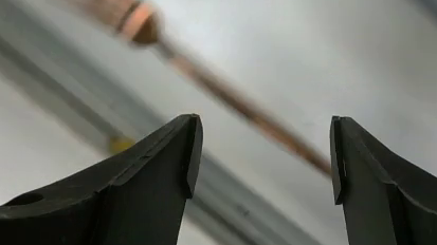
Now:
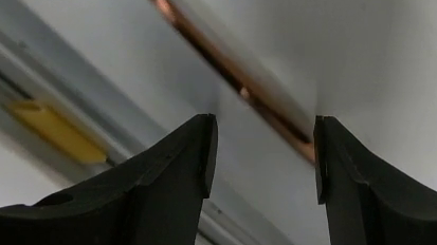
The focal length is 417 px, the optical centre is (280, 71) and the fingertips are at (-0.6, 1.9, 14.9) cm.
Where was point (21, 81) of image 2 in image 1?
[116, 125]
